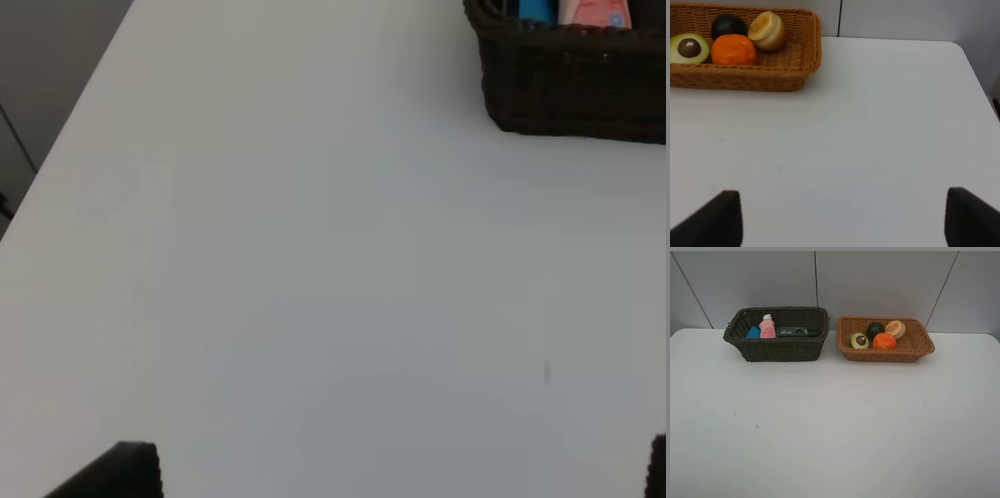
Which way should I jog the tool to line it up with the dark basket near (613, 89), left or right? right
After a 40 in push forward along its pointing axis, is the end effector still shy of the dark basket near (613, 89)? (yes/no) No.
Find the gripper-frame vertical offset from the pointing axis to the dark basket near (613, 89). Answer in inches. up: 0.5
